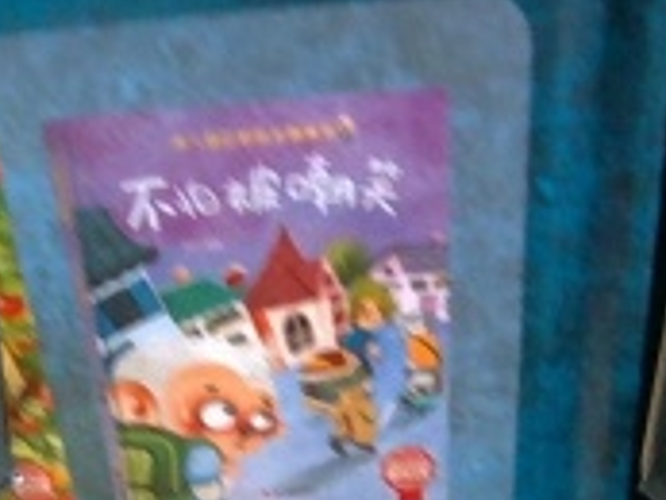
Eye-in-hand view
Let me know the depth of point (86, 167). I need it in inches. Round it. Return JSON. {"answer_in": 4}
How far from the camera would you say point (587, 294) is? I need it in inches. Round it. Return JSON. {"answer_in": 4}
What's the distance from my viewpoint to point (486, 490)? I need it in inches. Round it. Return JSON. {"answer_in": 4}
